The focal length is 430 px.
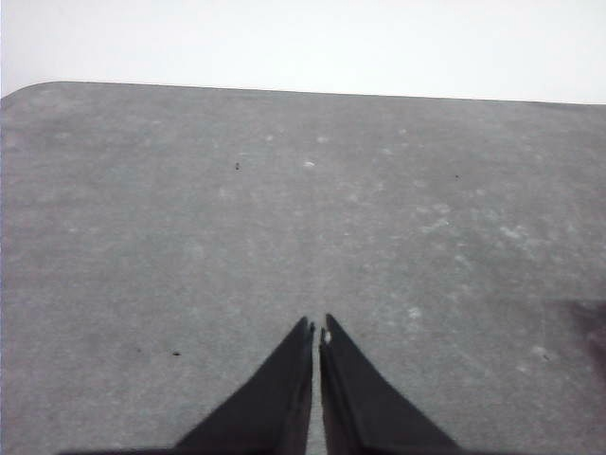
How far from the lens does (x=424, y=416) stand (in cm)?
7.8

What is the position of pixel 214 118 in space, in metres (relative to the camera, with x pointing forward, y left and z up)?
(0.577, 0.135, 0.145)

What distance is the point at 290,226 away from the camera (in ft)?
1.21

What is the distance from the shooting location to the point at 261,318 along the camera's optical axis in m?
0.28

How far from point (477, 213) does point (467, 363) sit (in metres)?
0.18

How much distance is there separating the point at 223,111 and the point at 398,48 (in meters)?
0.28

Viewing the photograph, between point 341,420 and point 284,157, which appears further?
point 284,157

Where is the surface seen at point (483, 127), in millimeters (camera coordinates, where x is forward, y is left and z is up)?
(603, -235, 139)

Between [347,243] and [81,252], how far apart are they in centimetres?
20.3

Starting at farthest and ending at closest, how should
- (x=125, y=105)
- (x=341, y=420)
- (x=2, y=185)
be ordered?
(x=125, y=105) → (x=2, y=185) → (x=341, y=420)

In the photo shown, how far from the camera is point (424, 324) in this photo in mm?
281

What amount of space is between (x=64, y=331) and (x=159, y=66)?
0.52 m

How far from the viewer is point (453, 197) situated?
1.407 ft

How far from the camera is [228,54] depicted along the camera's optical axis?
65.8 centimetres

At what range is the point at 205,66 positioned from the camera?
0.67 metres

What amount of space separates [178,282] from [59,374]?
0.295 ft

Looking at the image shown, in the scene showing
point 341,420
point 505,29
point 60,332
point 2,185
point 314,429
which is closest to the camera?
point 341,420

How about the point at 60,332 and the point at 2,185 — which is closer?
the point at 60,332

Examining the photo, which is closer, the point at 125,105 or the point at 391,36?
the point at 125,105

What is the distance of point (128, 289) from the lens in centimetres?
29.4

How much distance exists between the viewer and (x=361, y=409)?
78mm

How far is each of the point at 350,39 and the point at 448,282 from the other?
18.34 inches

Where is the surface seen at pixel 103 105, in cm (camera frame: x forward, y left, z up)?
(59.4, 29.0, 16.6)
